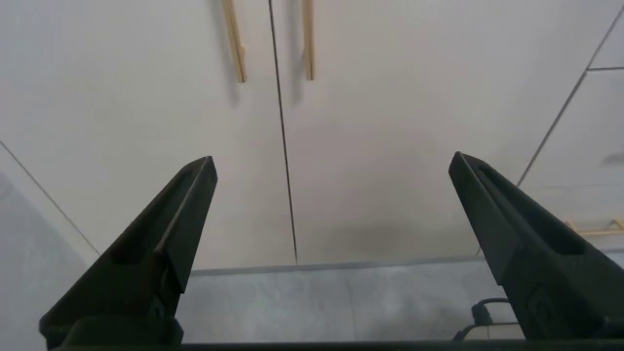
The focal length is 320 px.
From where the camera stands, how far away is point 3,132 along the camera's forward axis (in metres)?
0.430

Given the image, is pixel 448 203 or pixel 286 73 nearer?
pixel 286 73

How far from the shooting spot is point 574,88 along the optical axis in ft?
1.407

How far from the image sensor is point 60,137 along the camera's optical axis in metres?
0.443

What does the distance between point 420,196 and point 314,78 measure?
0.998 feet

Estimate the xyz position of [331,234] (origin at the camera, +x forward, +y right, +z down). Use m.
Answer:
(0.647, 0.041, 0.110)

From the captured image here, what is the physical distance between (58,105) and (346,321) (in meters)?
0.677

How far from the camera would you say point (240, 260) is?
0.693m

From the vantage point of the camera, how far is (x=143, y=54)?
368 millimetres

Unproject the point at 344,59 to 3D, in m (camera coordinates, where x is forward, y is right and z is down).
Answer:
(0.386, 0.041, -0.148)

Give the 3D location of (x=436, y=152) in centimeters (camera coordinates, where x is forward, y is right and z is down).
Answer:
(49.9, 19.8, -4.4)

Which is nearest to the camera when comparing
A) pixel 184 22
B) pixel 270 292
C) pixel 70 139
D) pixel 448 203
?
pixel 184 22

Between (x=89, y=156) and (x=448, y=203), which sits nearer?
(x=89, y=156)

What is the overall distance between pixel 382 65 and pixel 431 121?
12.0cm

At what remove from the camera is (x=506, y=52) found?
388mm

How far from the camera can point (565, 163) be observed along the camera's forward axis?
53.7 centimetres

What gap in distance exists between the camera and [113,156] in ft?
1.546

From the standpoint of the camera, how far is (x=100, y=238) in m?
0.607

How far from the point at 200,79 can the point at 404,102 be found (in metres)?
0.270

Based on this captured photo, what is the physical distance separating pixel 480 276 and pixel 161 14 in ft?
2.831

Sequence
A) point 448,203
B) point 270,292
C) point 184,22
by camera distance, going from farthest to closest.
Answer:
point 270,292
point 448,203
point 184,22

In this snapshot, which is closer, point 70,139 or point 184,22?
point 184,22

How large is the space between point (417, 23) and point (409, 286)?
24.82 inches
